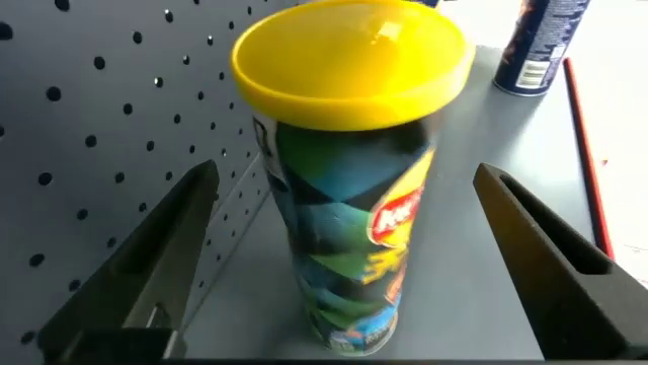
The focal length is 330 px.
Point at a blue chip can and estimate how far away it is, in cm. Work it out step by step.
Position in the image: (536, 46)
Edge pixels: (514, 30), (565, 54)
Apparent size = √((565 - 514)² + (54 - 30)²) = 56 px
Real size ≈ 6.1 cm
Distance from the camera = focal length · real size / apparent size = 330 · 6.1 / 56 = 35.9 cm
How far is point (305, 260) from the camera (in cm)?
14.5
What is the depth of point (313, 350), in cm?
23.0
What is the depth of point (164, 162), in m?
0.192
